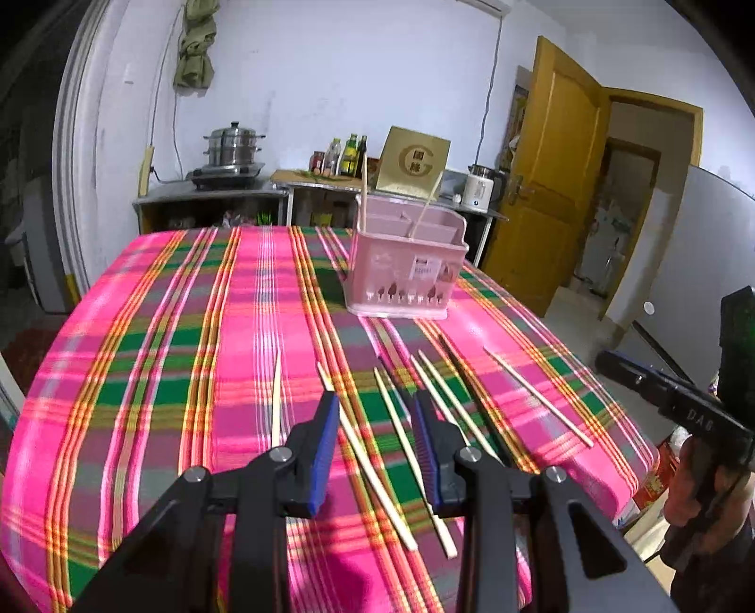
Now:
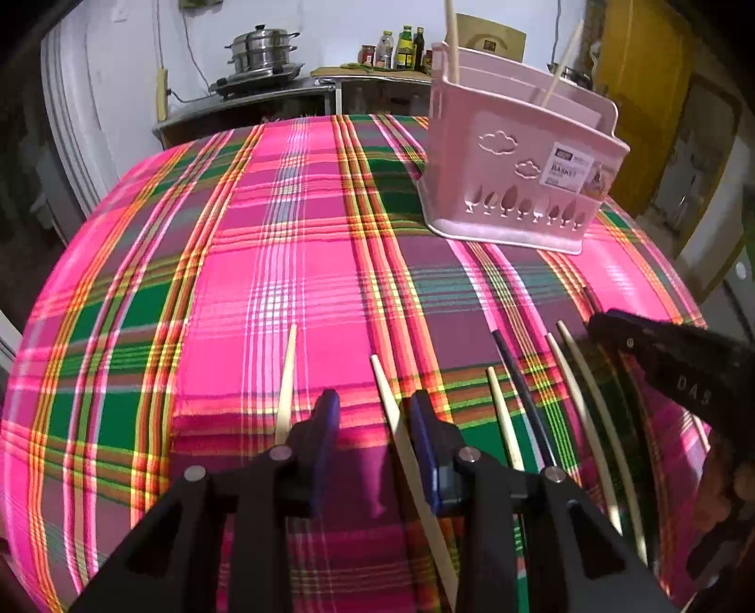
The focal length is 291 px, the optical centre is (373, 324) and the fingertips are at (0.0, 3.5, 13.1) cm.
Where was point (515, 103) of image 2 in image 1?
[391, 239]
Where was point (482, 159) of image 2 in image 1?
[375, 270]
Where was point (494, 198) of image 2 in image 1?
[384, 290]
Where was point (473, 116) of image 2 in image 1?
[369, 248]
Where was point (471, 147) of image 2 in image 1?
[369, 264]
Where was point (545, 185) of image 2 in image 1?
[412, 280]
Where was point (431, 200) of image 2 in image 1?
[350, 293]
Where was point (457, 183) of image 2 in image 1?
[362, 284]
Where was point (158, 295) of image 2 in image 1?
[192, 335]
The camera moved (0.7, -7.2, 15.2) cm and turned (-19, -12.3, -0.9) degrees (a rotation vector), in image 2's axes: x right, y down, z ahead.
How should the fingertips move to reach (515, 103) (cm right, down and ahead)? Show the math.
In image 1: (391, 239)
Lens distortion: too large to triangulate
Estimated depth: about 11.3 cm
Right of the camera: about 8.0 cm
Down from the camera: about -12.5 cm
Offset = (right, down, depth) - fingertips = (8.0, -12.5, 11.3) - (0.0, 3.5, 13.1) = (8.0, -16.0, -1.8) cm
Would the fingertips close on that exact spot? no
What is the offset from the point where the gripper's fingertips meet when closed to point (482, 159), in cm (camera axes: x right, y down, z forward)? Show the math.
In image 1: (375, 270)
Lens distortion: too large to triangulate
Estimated depth: about 15.0 cm
Right of the camera: about 6.8 cm
Down from the camera: about -10.2 cm
Offset = (right, down, depth) - fingertips = (6.8, -10.2, 15.0) - (0.0, 3.5, 13.1) = (6.8, -13.7, 1.9) cm
Would the fingertips close on that exact spot? no
